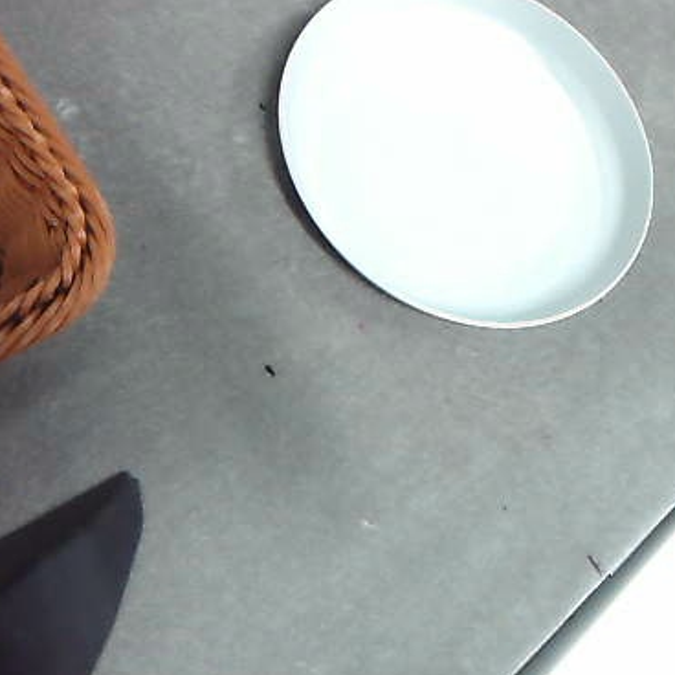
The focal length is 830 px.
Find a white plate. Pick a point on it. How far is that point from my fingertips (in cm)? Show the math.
Where the fingertips would meet: at (458, 491), depth ~ 12.3 cm
White plate: at (468, 153), depth ~ 40.5 cm
Forward = object depth - fingertip depth = 40.5 - 12.3 = 28.2 cm
Right of the fingertips ~ 0.7 cm
Down from the fingertips ~ -9.7 cm
Straight-line distance = sqrt(forward**2 + right**2 + down**2) = sqrt(28.2**2 + 0.7**2 + (-9.7)**2) = 29.8 cm
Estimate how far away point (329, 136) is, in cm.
37.9
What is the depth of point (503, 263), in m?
0.391
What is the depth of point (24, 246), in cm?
28.8
